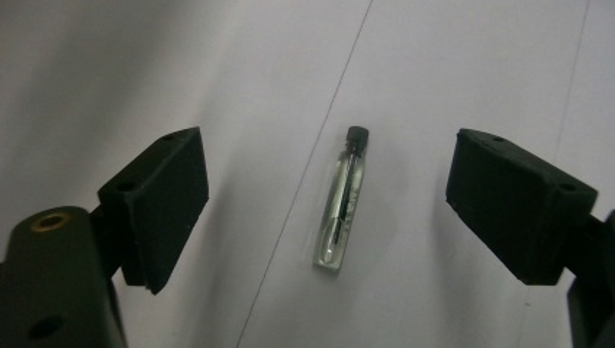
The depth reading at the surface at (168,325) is 11 cm.
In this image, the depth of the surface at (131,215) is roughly 7 cm.
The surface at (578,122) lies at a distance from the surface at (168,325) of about 18 cm.
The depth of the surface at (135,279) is 7 cm.
